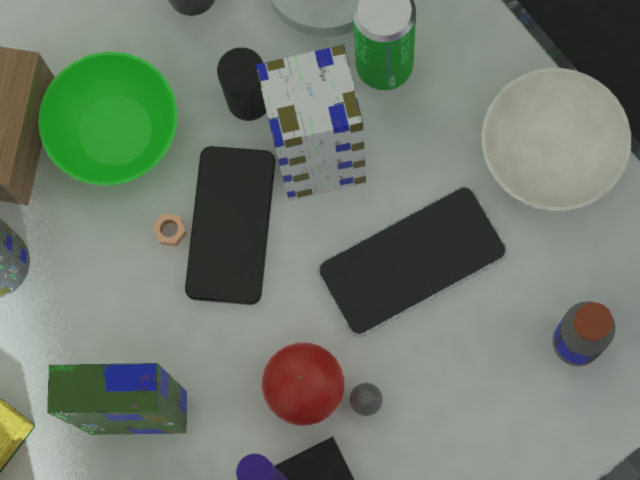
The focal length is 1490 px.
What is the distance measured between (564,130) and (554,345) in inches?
7.77

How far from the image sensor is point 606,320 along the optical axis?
1.199 m

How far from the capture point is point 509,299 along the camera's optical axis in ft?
4.316

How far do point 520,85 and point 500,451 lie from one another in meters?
0.324

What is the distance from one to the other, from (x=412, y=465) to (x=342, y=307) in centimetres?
15.0

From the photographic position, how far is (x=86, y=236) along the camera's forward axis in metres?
1.345

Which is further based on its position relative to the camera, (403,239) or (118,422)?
(403,239)

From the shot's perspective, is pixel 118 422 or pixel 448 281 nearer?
pixel 118 422

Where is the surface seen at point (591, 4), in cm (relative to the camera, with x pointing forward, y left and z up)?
(190.2, -34.7, 30.1)

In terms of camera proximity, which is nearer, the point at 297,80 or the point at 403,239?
the point at 297,80

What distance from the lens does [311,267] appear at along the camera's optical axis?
4.363 ft

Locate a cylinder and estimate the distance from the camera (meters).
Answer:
(242,83), 1.285 meters

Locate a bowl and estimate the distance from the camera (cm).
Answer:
(556, 139), 134.2 cm

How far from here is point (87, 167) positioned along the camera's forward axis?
134.6 cm

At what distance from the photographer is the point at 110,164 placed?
1.354 m

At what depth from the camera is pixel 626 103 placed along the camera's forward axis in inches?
79.84

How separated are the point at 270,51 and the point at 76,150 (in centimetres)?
20.0

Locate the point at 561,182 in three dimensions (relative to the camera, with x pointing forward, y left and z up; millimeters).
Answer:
(1333, -216, 51)

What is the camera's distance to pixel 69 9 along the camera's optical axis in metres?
1.395
